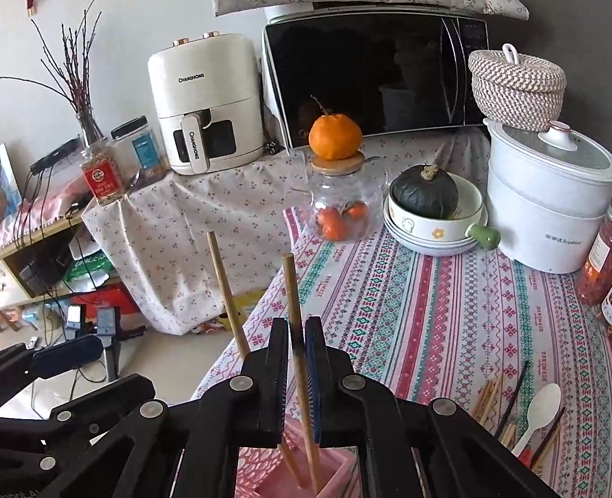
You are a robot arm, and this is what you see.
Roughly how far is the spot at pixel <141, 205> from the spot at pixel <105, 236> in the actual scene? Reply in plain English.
The vector from the spot at pixel <141, 205> to the spot at pixel <105, 236> has a length of 14.7 centimeters.
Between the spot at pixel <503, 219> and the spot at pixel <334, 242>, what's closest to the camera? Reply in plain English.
Of the spot at pixel <503, 219> and the spot at pixel <334, 242>, the camera is closer to the spot at pixel <503, 219>.
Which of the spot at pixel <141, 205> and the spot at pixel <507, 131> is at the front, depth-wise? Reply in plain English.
Looking at the spot at pixel <141, 205> and the spot at pixel <507, 131>, what sits nearer the lens is the spot at pixel <507, 131>.
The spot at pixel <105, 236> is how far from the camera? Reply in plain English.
Along the camera's viewing axis, the spot at pixel <105, 236> is 60.8 centimeters out.
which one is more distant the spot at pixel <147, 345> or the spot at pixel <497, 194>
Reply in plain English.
In this photo, of the spot at pixel <147, 345> and the spot at pixel <497, 194>, the more distant one is the spot at pixel <147, 345>.
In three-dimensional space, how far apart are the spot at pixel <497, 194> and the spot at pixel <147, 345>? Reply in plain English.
Going straight from the spot at pixel <497, 194> to the spot at pixel <147, 345> covers 93.0 centimeters.
